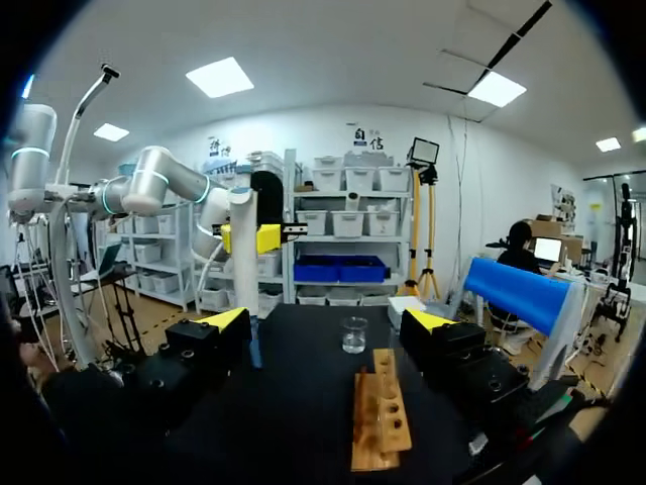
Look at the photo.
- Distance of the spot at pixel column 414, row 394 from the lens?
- The z-distance from the camera to the spot at pixel column 414, row 394 is 31.1 cm.
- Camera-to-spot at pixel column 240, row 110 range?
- Measured from the camera, the spot at pixel column 240, row 110 is 237.9 cm away.
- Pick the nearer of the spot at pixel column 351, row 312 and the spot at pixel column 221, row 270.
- Of the spot at pixel column 351, row 312 and the spot at pixel column 221, row 270, the camera is closer to the spot at pixel column 351, row 312.
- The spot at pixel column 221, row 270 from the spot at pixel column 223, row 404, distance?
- The actual distance between the spot at pixel column 221, row 270 and the spot at pixel column 223, row 404 is close to 210.7 cm.
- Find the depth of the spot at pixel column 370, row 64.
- The range from the camera to the spot at pixel column 370, row 64 is 153.1 cm.
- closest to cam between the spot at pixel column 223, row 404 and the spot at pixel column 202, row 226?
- Looking at the spot at pixel column 223, row 404 and the spot at pixel column 202, row 226, what sits nearer the lens is the spot at pixel column 223, row 404.
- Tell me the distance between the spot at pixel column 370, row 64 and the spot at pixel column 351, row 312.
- Measured in 3D, the distance from the spot at pixel column 370, row 64 to the spot at pixel column 351, row 312 is 211.5 cm.
